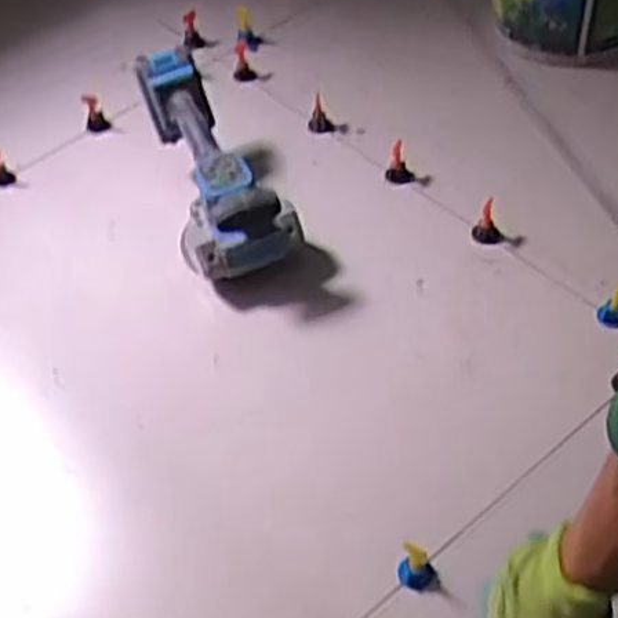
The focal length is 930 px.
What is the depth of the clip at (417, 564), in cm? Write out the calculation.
Endpoints: (416, 544), (416, 592)
Actual size ~ 4.4 cm
Size in the image = 592 - 544 = 48 px
Depth = focal length * actual size / size in the image = 930 * 4.4 / 48 = 85.3 cm
